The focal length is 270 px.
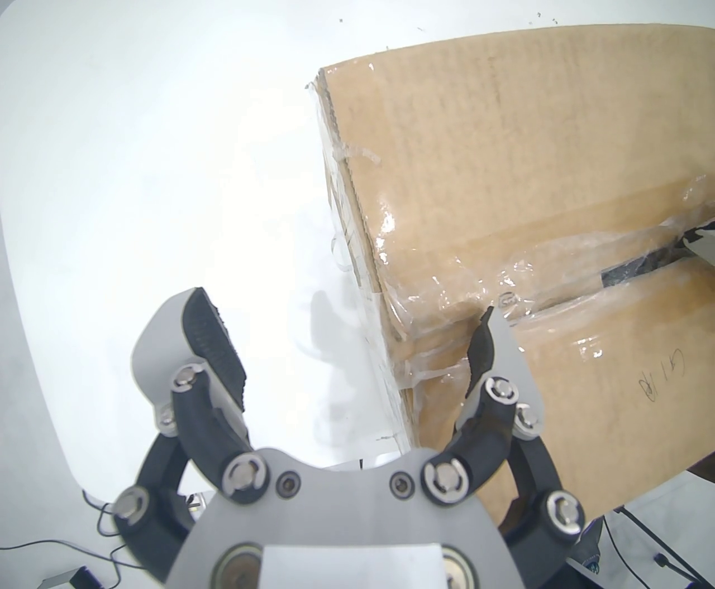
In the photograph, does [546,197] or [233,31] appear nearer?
[546,197]

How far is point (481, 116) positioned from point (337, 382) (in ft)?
0.810

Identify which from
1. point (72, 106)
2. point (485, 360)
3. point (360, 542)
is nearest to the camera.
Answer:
point (360, 542)

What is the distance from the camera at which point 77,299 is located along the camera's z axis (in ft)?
0.839

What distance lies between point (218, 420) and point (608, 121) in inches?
7.65

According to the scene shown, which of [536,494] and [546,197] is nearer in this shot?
[536,494]

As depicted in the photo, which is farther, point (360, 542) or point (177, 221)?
point (177, 221)

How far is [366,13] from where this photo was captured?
253 mm

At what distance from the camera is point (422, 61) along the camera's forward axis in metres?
0.104

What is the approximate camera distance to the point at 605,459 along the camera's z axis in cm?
12.4

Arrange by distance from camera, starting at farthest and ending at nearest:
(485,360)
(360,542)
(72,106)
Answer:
(72,106), (485,360), (360,542)

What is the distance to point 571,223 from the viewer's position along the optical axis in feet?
0.364

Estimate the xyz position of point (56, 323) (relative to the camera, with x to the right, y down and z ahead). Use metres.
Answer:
(-0.301, 0.027, 0.255)

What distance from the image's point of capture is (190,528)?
2.56 inches

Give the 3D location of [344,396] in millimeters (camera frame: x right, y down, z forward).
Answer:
(-3, 104, 280)

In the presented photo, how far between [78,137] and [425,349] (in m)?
0.379

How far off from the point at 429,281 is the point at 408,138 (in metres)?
0.058

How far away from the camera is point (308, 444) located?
281mm

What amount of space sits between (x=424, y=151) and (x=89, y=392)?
0.377 meters

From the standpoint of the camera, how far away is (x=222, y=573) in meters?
0.045

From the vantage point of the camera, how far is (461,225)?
0.109 meters

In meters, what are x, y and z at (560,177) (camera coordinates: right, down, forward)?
(0.092, -0.052, 0.109)

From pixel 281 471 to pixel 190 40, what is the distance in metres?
0.378
